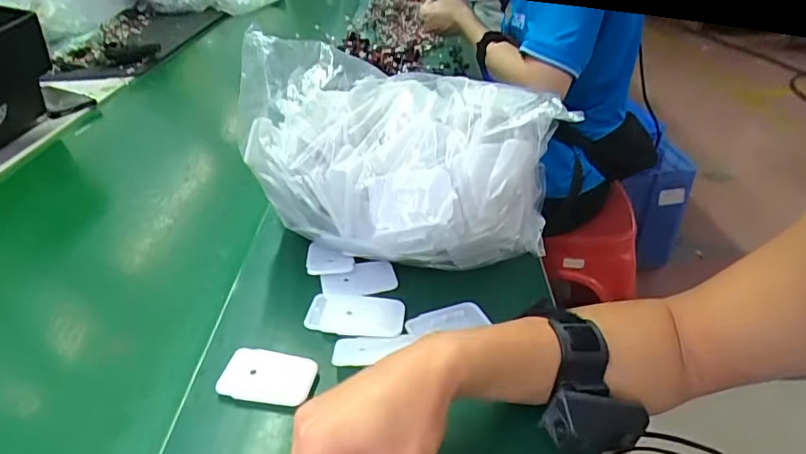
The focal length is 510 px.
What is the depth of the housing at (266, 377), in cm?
38.9
